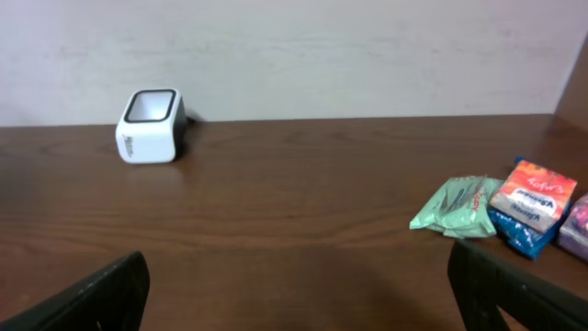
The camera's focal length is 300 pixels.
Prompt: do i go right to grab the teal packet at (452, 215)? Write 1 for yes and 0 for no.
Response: 1

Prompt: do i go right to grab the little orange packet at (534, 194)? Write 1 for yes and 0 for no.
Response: 1

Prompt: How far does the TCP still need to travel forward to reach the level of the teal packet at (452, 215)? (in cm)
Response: 19.9

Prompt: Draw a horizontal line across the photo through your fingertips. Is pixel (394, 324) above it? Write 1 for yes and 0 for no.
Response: 0

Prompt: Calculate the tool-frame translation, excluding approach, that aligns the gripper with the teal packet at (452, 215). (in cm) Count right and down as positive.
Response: 17.3, 11.3

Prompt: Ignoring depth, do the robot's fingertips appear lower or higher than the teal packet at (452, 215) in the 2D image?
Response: lower

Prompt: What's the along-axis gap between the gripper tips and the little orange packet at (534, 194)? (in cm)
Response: 19.3

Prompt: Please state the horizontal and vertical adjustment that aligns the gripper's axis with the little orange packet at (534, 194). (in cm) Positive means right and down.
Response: 24.8, 8.3

